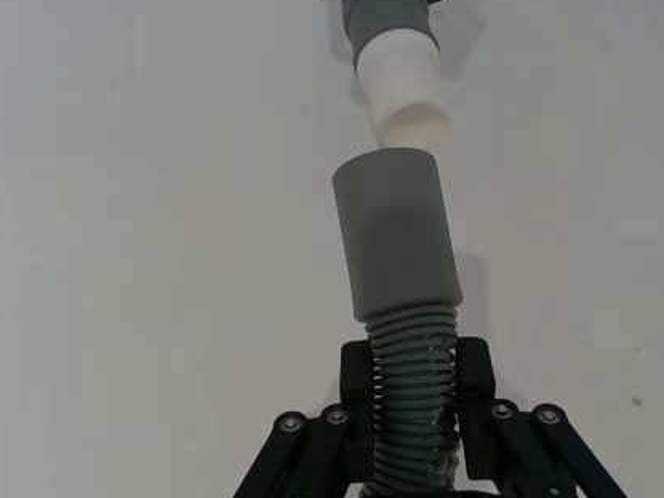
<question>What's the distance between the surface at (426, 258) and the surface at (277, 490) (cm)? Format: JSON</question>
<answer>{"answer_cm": 6.7}</answer>
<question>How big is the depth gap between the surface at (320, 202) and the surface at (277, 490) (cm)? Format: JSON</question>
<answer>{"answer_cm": 13.3}</answer>
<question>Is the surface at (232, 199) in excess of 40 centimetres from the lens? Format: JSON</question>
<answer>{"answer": false}</answer>
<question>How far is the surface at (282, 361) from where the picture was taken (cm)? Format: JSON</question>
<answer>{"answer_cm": 23.2}</answer>
